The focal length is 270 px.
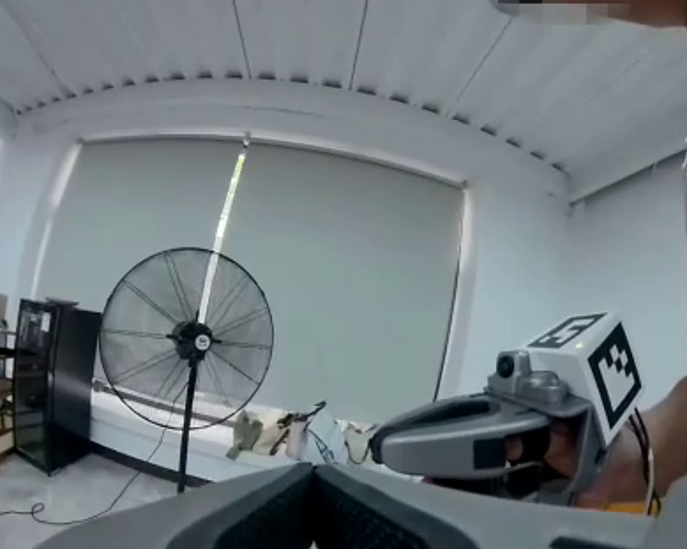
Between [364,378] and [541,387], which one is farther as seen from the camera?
[364,378]

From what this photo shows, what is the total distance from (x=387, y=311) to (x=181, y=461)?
1.589 m

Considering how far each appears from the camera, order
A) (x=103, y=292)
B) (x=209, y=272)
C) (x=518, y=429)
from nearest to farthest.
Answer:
(x=518, y=429)
(x=209, y=272)
(x=103, y=292)

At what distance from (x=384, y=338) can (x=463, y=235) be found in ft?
3.450

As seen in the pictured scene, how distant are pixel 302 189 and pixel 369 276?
81.7cm

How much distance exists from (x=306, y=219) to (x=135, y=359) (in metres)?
1.436

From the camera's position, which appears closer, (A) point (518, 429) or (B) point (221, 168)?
(A) point (518, 429)

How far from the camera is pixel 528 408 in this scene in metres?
0.154

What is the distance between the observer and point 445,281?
2.019m

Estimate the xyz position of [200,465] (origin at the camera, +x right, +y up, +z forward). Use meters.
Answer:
(-0.906, -1.191, 1.261)

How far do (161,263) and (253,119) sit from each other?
1.516m

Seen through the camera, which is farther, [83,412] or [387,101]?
[387,101]

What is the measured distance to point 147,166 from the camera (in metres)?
1.895

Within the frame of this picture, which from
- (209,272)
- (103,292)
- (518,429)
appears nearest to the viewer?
(518,429)

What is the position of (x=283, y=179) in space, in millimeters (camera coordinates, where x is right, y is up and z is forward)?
(-440, 737, 2013)

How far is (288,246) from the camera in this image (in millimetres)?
1895

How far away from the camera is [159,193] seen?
72.98 inches

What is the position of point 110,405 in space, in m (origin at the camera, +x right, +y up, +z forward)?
(-1.661, -0.858, 1.318)

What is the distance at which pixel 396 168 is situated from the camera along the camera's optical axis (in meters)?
2.180

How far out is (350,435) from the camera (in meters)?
1.470

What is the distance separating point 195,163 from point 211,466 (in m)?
2.270

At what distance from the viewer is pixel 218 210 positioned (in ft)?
6.176

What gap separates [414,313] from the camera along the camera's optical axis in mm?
1922
